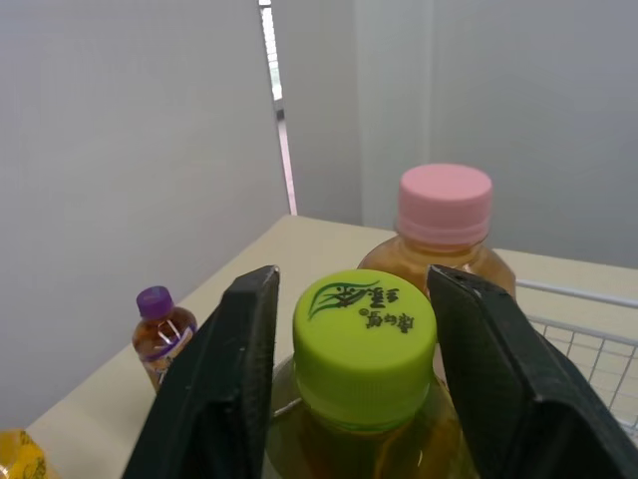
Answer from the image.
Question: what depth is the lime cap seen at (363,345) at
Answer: 2.8 inches

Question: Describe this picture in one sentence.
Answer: A black two-fingered gripper is positioned around a bottle with a green cap, with a pink-capped bottle behind it and a small purple-capped bottle off to the left on a pale surface.

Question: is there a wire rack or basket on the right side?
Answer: Yes, there's a white wire rack or basket at the right edge.

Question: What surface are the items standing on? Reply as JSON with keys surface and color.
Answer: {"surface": "flat tabletop or shelf", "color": "cream"}

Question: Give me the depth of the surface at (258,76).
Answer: 30.7 inches

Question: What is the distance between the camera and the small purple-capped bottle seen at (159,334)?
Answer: 13.3 inches

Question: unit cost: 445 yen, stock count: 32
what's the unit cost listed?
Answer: The unit cost is 445 yen.

